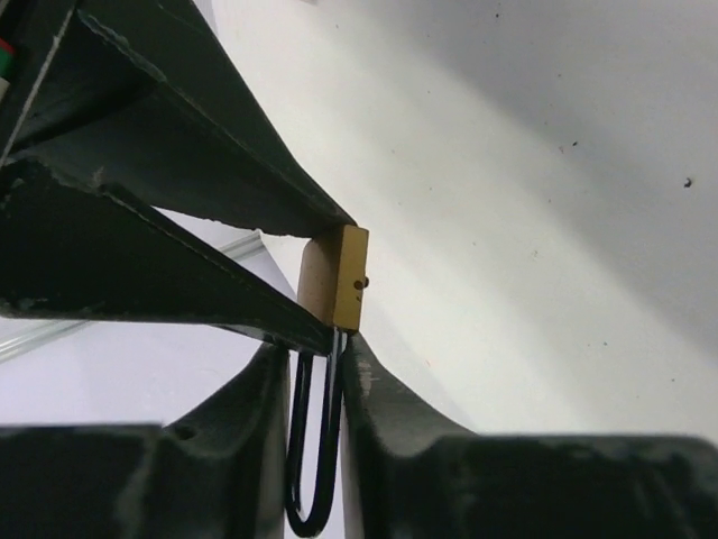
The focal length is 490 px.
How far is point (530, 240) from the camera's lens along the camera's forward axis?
0.893 feet

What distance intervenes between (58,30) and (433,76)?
9.80 inches

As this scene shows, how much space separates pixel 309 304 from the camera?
5.01 inches

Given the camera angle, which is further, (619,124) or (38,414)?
(38,414)

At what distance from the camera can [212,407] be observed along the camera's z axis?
84 millimetres

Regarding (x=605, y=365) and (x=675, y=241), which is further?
(x=605, y=365)

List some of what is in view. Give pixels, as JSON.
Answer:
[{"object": "shackle", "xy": [300, 427]}]

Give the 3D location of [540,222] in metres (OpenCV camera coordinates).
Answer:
(0.094, -0.024, 0.260)

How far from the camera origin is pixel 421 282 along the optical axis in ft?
1.339

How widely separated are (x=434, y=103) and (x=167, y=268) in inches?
9.79

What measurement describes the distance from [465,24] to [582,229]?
11.7 cm

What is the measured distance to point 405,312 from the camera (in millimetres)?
462

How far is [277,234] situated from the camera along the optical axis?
12.2 cm

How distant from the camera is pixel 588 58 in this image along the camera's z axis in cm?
19.9

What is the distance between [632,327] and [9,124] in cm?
25.2

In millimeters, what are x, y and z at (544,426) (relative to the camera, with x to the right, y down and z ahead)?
(125, 106, 338)

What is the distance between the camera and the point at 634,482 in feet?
0.108
